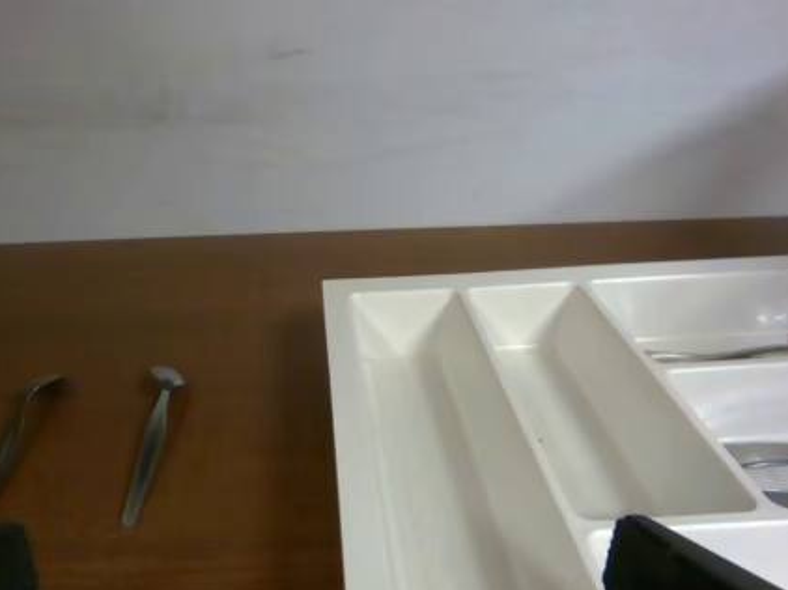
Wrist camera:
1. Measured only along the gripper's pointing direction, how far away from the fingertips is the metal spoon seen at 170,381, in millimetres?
Roughly 284 millimetres ahead of the tips.
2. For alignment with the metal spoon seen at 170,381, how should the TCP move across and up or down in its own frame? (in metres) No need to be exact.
It's 0.10 metres to the left and 0.14 metres down.
